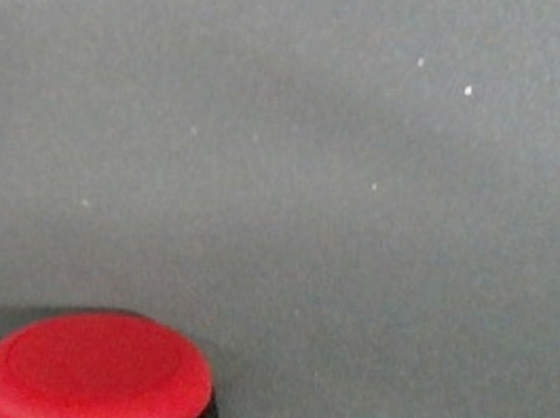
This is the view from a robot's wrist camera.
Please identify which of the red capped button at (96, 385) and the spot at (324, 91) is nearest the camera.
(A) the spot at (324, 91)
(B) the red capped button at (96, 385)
B
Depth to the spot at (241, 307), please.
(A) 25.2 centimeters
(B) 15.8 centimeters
B
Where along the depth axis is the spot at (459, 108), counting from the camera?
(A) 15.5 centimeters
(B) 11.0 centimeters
A
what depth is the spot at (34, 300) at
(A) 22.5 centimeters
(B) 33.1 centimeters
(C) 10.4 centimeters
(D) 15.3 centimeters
D
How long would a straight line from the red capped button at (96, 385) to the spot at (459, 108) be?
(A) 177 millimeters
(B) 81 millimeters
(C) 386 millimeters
B
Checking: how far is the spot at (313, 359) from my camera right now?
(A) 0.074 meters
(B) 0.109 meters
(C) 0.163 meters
C
